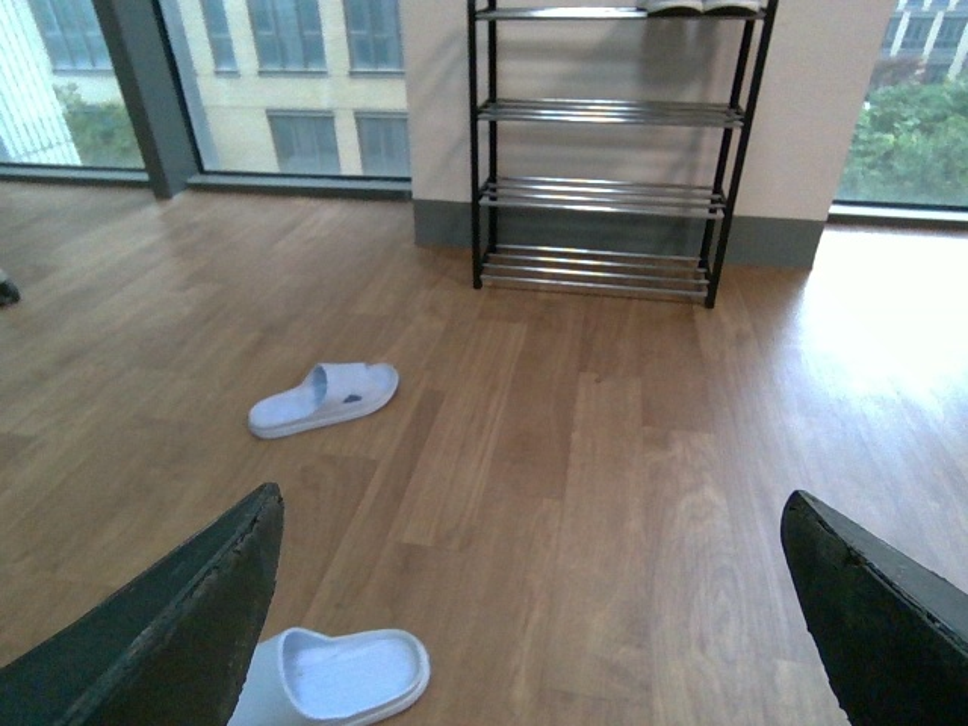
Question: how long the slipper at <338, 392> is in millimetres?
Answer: 236 mm.

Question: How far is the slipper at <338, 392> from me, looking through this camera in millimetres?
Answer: 927 mm.

